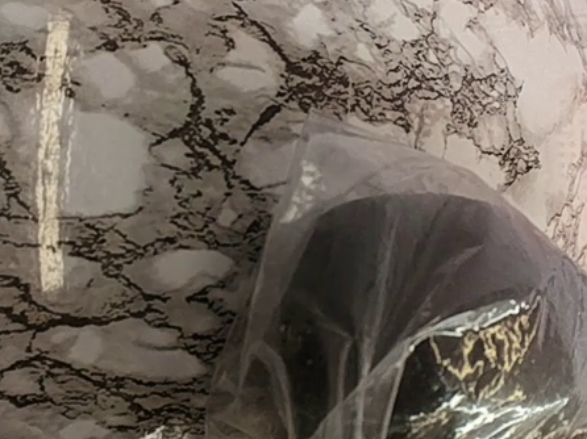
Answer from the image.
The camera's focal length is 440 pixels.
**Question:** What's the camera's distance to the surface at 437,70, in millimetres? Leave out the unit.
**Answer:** 158

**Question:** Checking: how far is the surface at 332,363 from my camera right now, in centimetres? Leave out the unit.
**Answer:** 9.2

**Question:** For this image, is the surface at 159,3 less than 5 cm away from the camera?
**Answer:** no

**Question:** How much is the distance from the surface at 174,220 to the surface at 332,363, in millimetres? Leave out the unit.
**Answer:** 46

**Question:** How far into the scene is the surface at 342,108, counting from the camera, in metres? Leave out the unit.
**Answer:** 0.126

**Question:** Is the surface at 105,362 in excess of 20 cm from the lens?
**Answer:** no

